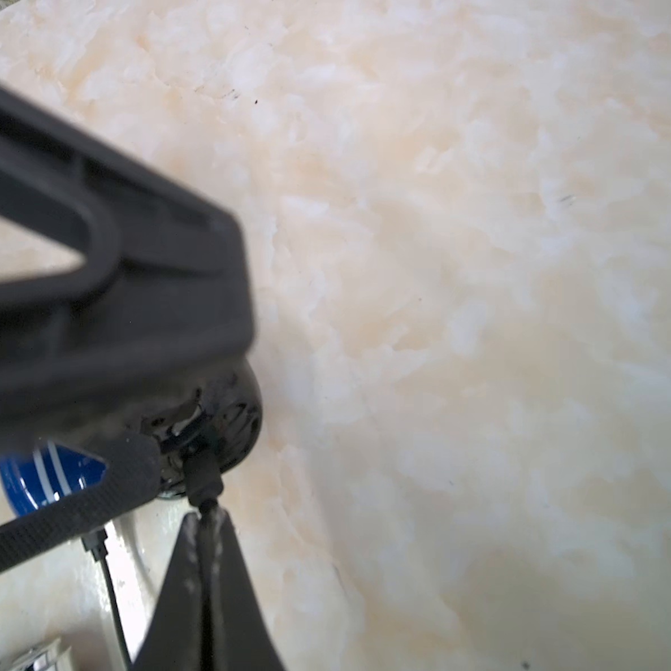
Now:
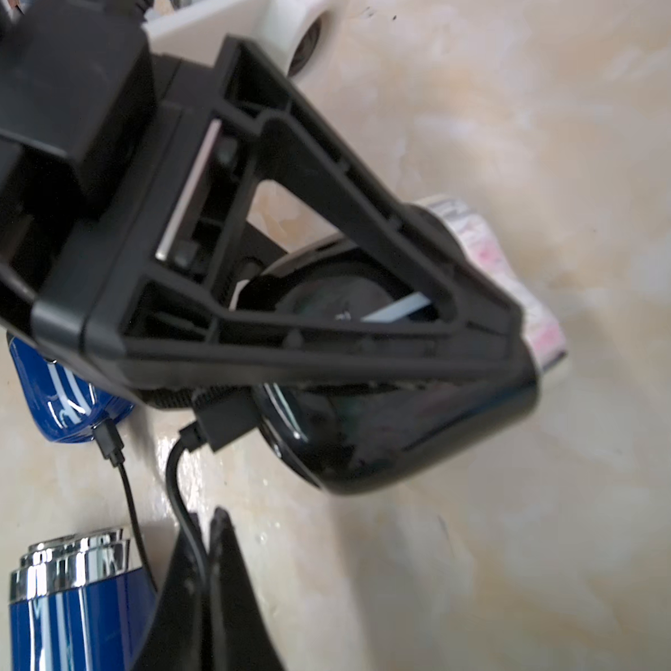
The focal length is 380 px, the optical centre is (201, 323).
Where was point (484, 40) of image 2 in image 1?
[327, 130]
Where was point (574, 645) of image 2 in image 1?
[437, 650]
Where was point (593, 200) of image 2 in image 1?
[416, 274]
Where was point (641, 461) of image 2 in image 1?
[465, 488]
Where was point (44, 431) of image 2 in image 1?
moved
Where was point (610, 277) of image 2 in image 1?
[433, 338]
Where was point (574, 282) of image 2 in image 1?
[410, 343]
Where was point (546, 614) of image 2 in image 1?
[417, 630]
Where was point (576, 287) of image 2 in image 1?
[412, 348]
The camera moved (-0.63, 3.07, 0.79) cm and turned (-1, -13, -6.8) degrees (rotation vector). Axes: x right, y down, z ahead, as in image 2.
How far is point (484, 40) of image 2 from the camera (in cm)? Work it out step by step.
Match in image 1: (327, 130)
Lens distortion: small, but non-square pixels can throw off triangulation
Depth by eye ≈ 17.0 cm
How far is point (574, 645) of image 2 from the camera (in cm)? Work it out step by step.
Match in image 1: (437, 650)
Lens distortion: small, but non-square pixels can throw off triangulation
Depth by eye ≈ 10.3 cm
